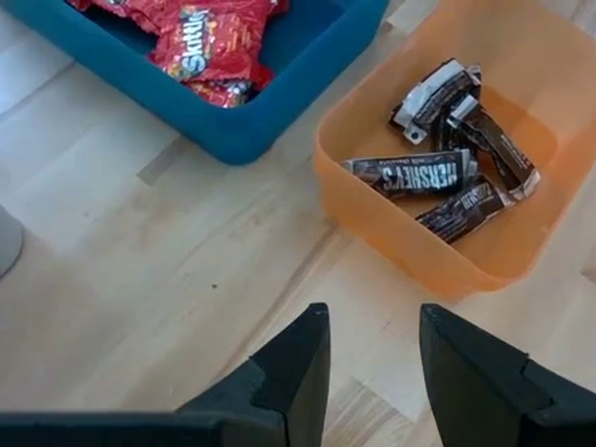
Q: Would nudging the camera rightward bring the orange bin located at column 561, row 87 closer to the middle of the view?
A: yes
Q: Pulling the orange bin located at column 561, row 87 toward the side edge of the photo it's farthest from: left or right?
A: left
